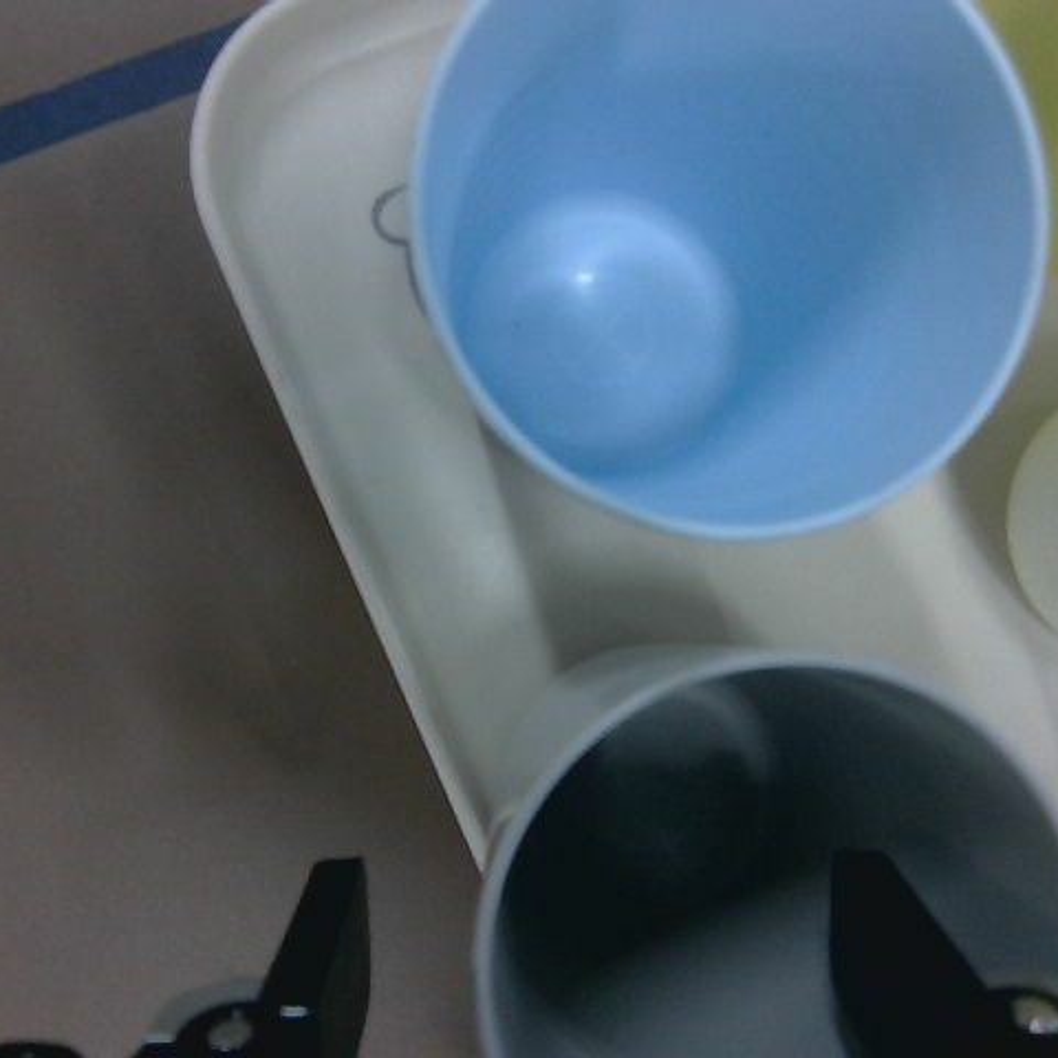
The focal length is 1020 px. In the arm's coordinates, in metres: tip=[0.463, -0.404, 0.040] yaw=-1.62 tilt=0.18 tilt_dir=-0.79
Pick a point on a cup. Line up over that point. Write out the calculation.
Cup: pixel (787, 884)
Spot straight below the gripper: (559, 835)
Gap right in the picture ≈ 0.040 m
Gap up in the picture ≈ -0.007 m
Picture right, in the arm's axes = (cos(yaw), sin(yaw)) = (cos(-1.62), sin(-1.62)) = (-0.049, -0.999)
Picture up, in the arm's axes = (-sin(yaw), cos(yaw)) = (0.999, -0.049)
Move = gap right × picture right + gap up × picture up = 0.040 × (-0.049, -0.999) + (-0.007) × (0.999, -0.049) = (-0.009, -0.040) m
New position = tip + move = (0.463, -0.404) + (-0.009, -0.040) = (0.454, -0.444) m
Length of the move = √((-0.009)² + (-0.040)²) = 0.041 m
Lined up before moving (within 0.02 m)? 0.041 ≥ 0.02, so no
